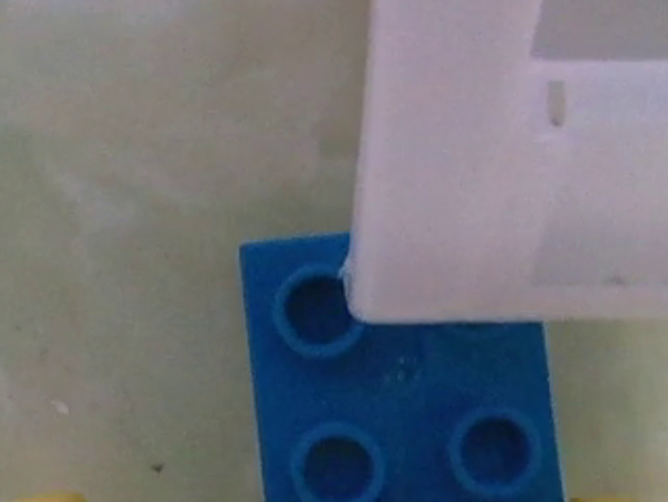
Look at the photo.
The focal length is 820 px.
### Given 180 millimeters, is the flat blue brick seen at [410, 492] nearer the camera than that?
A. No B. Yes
B.

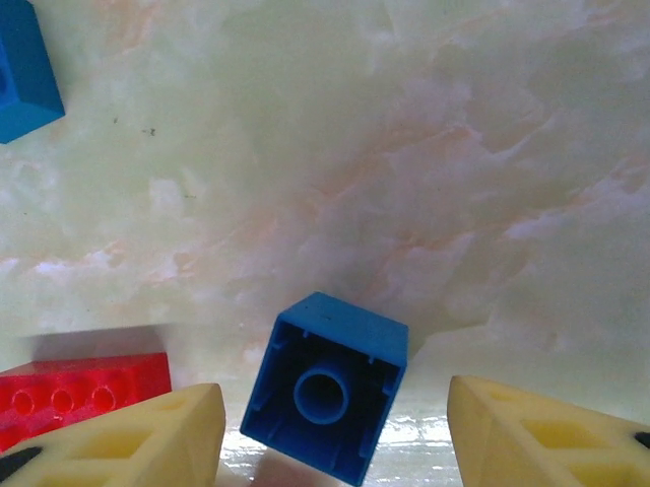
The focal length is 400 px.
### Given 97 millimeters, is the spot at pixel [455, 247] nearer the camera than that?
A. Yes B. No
B.

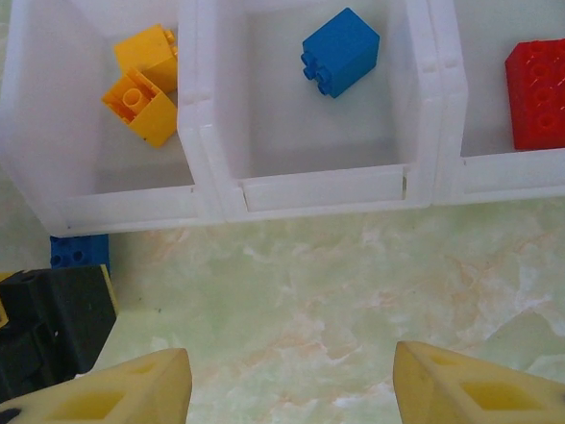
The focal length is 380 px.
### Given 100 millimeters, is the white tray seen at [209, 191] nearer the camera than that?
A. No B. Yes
A.

